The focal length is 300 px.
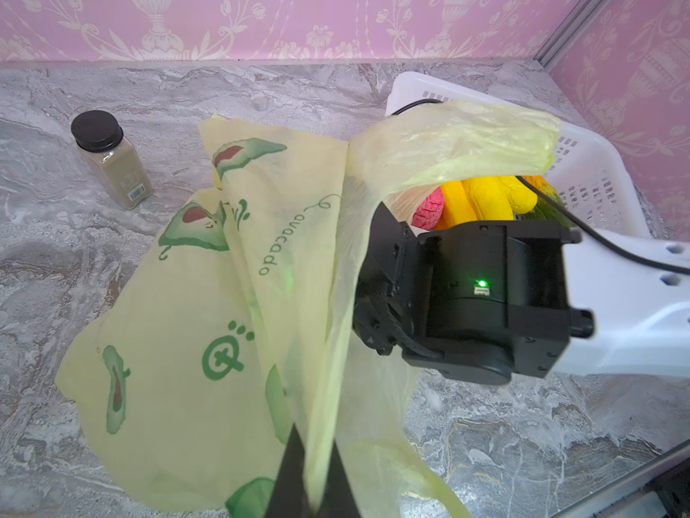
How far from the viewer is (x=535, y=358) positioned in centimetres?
16.5

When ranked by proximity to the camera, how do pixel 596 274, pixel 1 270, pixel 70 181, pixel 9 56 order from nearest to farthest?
pixel 596 274
pixel 1 270
pixel 70 181
pixel 9 56

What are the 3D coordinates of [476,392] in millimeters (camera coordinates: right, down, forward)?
(157, 152, 387)

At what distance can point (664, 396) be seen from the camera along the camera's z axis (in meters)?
0.46

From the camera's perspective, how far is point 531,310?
0.16m

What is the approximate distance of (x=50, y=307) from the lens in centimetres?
29.1

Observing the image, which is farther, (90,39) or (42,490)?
(90,39)

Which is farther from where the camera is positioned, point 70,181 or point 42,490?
point 70,181

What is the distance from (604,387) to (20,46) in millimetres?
960

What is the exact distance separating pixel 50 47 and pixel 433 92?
601mm

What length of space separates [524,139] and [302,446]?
169 millimetres

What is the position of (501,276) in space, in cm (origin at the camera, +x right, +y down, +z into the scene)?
(8.1, 0.9, 16.9)

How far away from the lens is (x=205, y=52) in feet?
1.68

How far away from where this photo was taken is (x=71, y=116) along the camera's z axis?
0.39 metres

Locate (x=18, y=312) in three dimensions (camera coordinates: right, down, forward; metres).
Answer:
(-0.346, 0.053, 0.281)

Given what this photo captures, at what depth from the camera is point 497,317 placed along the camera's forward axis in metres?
0.16

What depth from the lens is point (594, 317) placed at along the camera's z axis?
0.15 m

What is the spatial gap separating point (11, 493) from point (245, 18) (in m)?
0.64

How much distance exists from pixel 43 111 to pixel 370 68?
0.55 meters

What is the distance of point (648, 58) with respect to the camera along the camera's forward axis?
664 mm

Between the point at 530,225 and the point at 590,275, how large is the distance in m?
0.04

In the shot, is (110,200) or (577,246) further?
(110,200)

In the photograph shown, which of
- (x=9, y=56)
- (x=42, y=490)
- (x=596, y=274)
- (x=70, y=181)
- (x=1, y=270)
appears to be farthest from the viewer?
(x=9, y=56)
